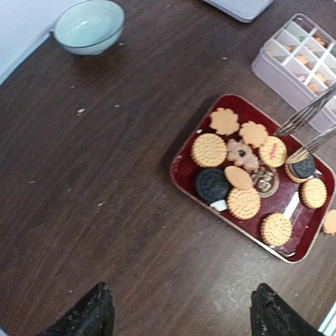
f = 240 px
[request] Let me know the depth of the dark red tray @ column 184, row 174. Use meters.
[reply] 0.317 m
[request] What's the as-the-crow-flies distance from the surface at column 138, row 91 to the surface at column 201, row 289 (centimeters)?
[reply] 30.1 cm
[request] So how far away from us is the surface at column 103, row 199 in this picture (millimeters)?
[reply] 307 mm
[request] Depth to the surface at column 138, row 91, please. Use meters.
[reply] 0.345 m
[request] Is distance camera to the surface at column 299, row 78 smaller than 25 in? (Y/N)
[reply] Y
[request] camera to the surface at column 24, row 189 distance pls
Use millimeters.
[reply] 302 mm
